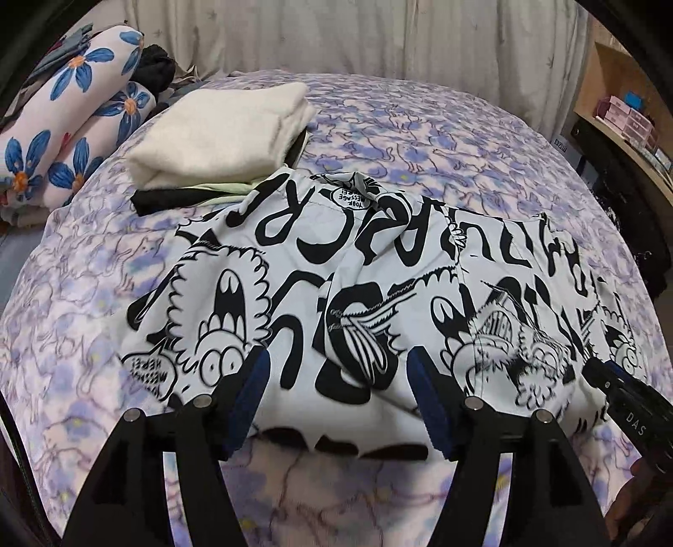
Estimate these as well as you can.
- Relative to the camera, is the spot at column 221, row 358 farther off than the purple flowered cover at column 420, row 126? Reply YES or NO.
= NO
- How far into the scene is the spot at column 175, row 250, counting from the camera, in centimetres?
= 26
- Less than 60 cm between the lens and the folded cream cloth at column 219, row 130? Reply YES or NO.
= YES
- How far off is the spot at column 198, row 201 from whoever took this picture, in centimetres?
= 33
